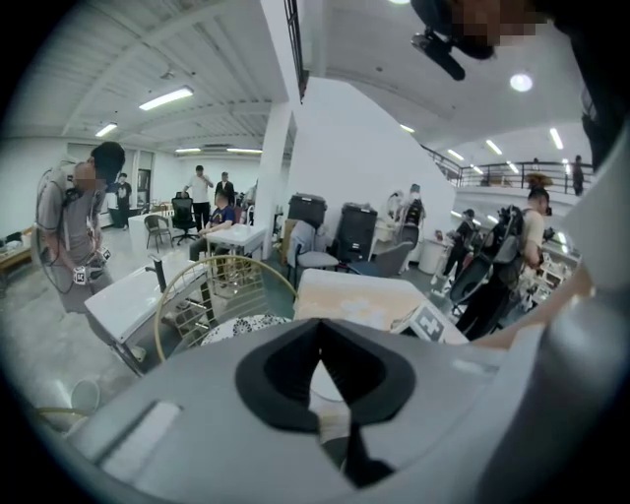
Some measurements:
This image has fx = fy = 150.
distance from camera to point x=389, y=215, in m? Point x=389, y=215 sits about 2.948 m away.
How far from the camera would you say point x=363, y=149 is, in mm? 2549 mm or so.
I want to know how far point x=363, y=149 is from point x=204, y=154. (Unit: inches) That's roughly 206.0 in.
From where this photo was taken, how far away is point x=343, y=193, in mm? The depth is 2780 mm.
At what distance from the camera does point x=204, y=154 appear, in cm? It's about 395.8 cm away.
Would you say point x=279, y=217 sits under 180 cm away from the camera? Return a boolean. false
